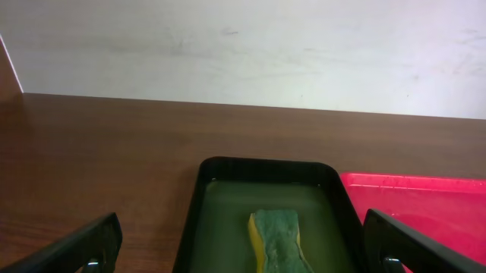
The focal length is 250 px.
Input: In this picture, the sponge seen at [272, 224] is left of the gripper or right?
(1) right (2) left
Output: 1
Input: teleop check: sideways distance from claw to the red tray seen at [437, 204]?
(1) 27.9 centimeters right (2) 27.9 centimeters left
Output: 1
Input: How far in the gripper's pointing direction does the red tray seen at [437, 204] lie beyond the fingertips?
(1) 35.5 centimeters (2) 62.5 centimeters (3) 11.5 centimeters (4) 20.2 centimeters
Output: 4
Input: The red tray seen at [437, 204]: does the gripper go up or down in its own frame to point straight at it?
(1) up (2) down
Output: 2
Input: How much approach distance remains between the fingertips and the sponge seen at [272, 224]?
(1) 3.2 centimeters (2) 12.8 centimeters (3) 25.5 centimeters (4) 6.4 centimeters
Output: 2
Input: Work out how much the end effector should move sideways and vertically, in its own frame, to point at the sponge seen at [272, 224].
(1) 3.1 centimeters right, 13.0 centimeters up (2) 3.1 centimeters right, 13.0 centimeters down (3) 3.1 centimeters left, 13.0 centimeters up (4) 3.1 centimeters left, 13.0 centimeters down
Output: 2
